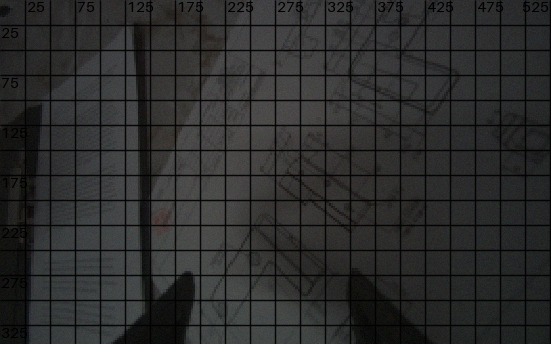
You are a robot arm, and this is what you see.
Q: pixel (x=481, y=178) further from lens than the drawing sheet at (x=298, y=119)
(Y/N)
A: N
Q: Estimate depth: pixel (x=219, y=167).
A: 5.4 in.
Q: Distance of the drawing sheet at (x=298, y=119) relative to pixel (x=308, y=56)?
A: The distance is about 1.5 in.
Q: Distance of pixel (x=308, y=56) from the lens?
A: 4.6 in.
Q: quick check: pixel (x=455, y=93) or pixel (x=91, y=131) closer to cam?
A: Pixel (x=455, y=93) sits closer.
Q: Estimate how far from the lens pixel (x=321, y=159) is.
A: The camera is 4.3 in from pixel (x=321, y=159).
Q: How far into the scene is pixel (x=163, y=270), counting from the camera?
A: I'd estimate 5.9 in.
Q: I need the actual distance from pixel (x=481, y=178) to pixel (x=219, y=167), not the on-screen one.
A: Best guess: 5.4 in.
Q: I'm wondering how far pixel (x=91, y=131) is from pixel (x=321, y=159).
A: I'd say 9.8 in.
